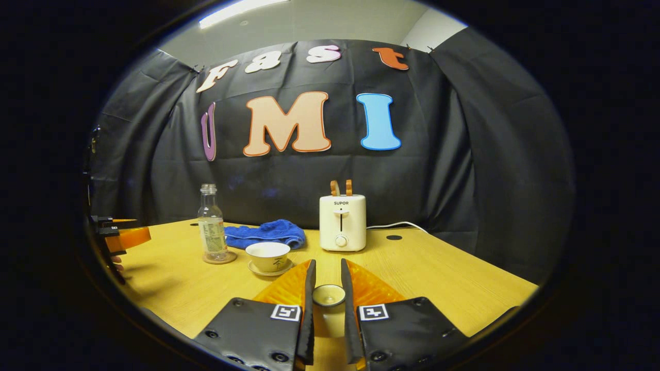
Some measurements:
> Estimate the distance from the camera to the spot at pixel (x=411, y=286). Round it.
22 cm
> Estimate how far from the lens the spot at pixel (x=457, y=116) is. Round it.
54 cm
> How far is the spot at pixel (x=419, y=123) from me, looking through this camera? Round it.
59 cm
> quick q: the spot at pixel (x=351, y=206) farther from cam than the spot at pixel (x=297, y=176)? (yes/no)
no
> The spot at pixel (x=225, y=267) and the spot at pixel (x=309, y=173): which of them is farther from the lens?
the spot at pixel (x=309, y=173)
